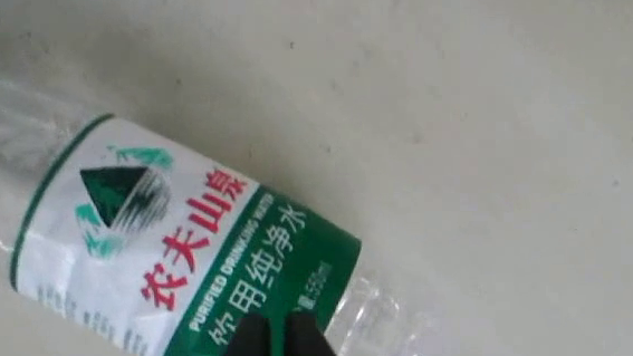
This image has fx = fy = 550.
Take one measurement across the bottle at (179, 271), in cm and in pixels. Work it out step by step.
Physical size ≈ 6.7 cm
Opposite edges: (137, 355), (232, 171)
Size in the image = √((232 - 137)² + (355 - 171)²) = 207 px
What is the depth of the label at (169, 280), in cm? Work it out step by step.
Physical size ≈ 6.7 cm
Opposite edges: (132, 351), (229, 169)
Size in the image = √((229 - 132)² + (351 - 169)²) = 206 px
Depth = focal length × physical size / size in the image = 550 × 6.7 / 206 = 17.9 cm
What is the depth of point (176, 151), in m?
0.18
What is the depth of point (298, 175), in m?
0.20
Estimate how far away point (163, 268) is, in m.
0.17
